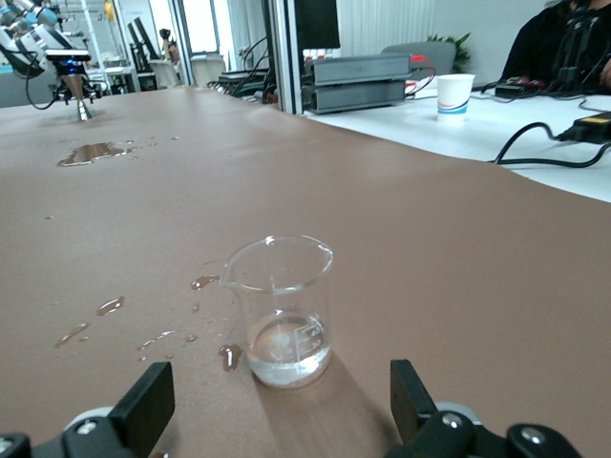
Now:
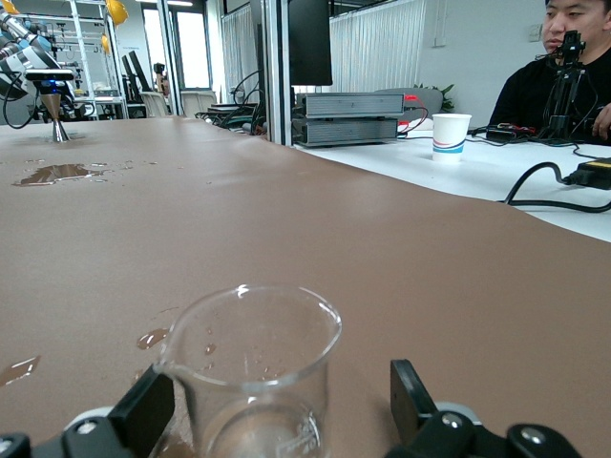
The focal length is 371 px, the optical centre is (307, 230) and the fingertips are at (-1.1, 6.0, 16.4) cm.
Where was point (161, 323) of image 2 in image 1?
[206, 272]
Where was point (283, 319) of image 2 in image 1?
[296, 259]
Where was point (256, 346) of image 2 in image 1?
[279, 278]
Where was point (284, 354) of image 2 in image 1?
[297, 279]
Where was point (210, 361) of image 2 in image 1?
[251, 283]
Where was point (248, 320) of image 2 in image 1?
[273, 261]
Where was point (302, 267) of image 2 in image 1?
[314, 226]
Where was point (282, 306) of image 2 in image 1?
[295, 250]
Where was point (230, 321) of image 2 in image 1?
[261, 262]
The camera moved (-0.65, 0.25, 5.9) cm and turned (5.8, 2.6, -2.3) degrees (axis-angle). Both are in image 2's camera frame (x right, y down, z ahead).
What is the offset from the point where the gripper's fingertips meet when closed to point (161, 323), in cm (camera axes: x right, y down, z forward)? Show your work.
In image 1: (206, 272)
Lens distortion: small
Corrected for the turn = (206, 272) rotated by (-5.8, -2.6, 2.3) degrees = (183, 307)
Disparity in x = 183 - 161 = 22 px
Pixels from centre = 183 - 307 = -124 px
Depth = (focal length × move right - pixels from centre × move ahead) / disparity = (371 × (-0.65) - (-124) × 5.9) / 22 = (-241.15 - (-731.6)) / 22 = 490.45 / 22 = 22.3 cm
Right of the camera = (x - centre x) × depth / focal length = (161 - 307) × 22.3 / 371 = -8.8 cm
Down from the camera = (y - centre y) × depth / focal length = (323 - 230) × 22.3 / 371 = 5.6 cm
From the fingertips = (right, down, depth) - fingertips = (-8.8, 5.6, 22.3) - (-1.1, 6.0, 16.4) = (-7.7, -0.4, 5.9) cm
Between the fingers? no
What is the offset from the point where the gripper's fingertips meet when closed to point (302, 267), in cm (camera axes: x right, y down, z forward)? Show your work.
In image 1: (314, 226)
Lens distortion: small
Corrected for the turn = (314, 226) rotated by (-5.8, -2.6, 2.3) degrees = (297, 264)
Disparity in x = 297 - 302 = -5 px, too small to triangulate
Estimated depth ≈ 27.7 cm
Right of the camera = (x - centre x) × depth / focal length = (302 - 307) × 27.7 / 371 = -0.4 cm
Down from the camera = (y - centre y) × depth / focal length = (267 - 230) × 27.7 / 371 = 2.8 cm
From the fingertips = (right, down, depth) - fingertips = (-0.4, 2.8, 27.7) - (-1.1, 6.0, 16.4) = (0.7, -3.2, 11.3) cm
Between the fingers? no
